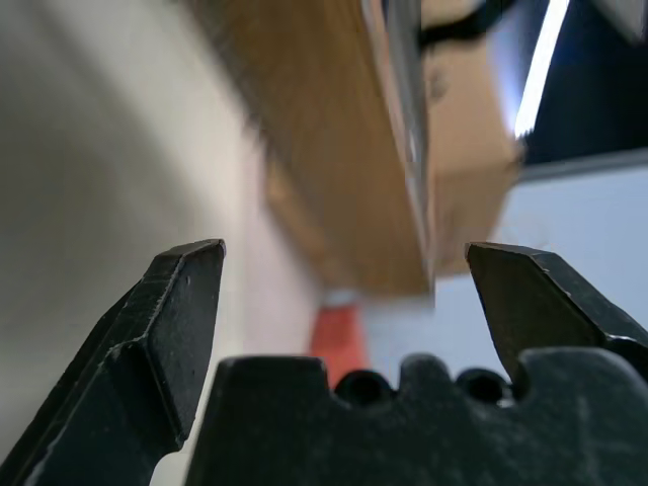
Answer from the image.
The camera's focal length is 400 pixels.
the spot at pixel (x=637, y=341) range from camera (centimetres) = 5.8
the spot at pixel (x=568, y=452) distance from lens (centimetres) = 4.4
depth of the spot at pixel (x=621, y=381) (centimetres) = 5.1
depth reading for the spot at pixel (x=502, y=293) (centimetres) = 8.9
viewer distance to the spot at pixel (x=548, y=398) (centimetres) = 5.0
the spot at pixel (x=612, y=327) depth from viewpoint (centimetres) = 6.0
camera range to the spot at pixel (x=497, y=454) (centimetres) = 4.4
